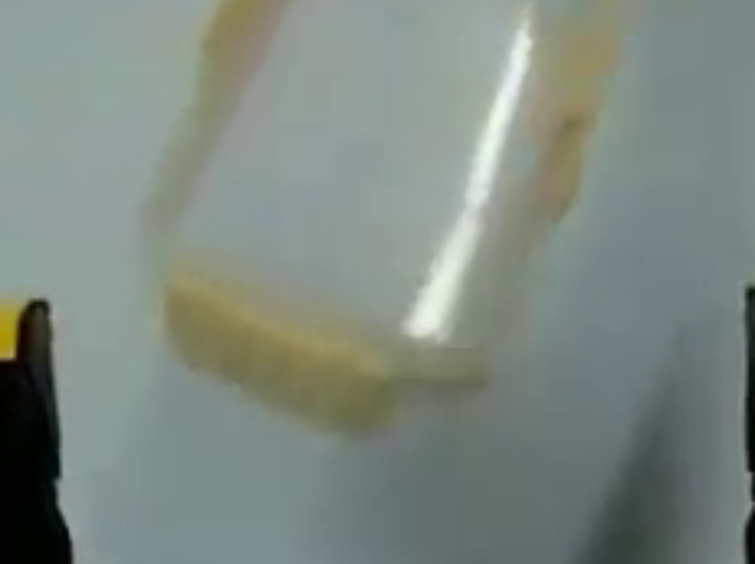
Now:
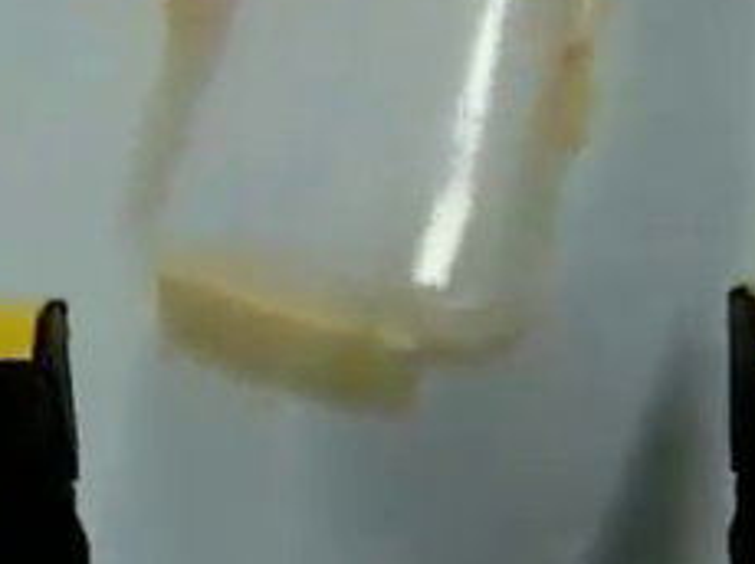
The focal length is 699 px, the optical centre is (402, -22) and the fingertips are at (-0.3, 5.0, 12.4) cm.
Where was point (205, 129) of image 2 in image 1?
[227, 158]
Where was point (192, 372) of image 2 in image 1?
[192, 376]
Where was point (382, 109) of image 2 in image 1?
[395, 161]
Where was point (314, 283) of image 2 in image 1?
[310, 311]
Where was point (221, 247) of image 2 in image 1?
[227, 269]
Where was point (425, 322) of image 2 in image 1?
[407, 353]
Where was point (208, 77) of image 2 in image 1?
[234, 110]
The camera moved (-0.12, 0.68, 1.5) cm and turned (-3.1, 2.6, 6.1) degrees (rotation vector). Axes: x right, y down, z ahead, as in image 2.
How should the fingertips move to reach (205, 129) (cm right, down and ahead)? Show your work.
In image 1: (227, 158)
Lens distortion: too large to triangulate
Estimated depth ≈ 18.0 cm
Right of the camera ≈ -5.3 cm
Down from the camera ≈ 4.1 cm
Offset = (right, down, depth) - fingertips = (-5.3, 4.1, 18.0) - (-0.3, 5.0, 12.4) = (-5.0, -0.9, 5.6) cm
If I closed now, would that point be between the fingertips? no
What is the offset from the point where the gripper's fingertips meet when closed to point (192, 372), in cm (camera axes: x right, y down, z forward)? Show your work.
In image 1: (192, 376)
Lens distortion: too large to triangulate
Estimated depth ≈ 14.9 cm
Right of the camera ≈ -5.3 cm
Down from the camera ≈ 9.8 cm
Offset = (right, down, depth) - fingertips = (-5.3, 9.8, 14.9) - (-0.3, 5.0, 12.4) = (-5.0, 4.8, 2.5) cm
If I closed now, would that point be between the fingertips? no
